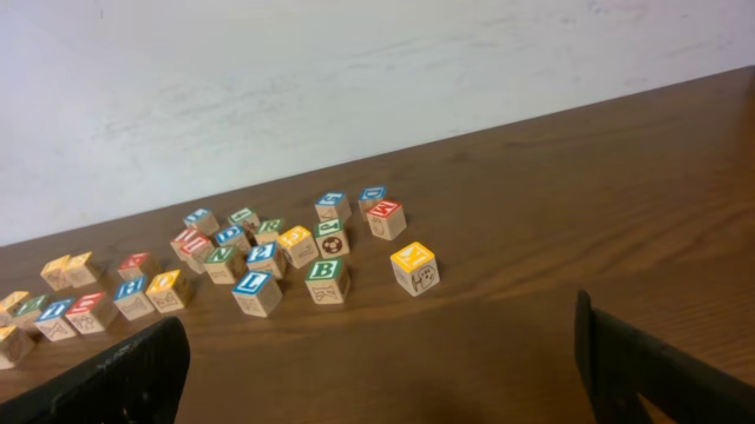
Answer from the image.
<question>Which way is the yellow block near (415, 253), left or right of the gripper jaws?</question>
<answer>right</answer>
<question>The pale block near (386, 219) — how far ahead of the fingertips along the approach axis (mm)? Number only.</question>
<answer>289</answer>
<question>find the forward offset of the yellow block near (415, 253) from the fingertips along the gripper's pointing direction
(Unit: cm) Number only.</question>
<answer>21.6</answer>
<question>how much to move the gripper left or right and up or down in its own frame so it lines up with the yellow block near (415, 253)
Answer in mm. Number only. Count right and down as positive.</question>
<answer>[35, 101]</answer>
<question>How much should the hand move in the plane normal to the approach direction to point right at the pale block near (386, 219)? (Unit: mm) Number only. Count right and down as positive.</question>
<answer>[11, 104]</answer>
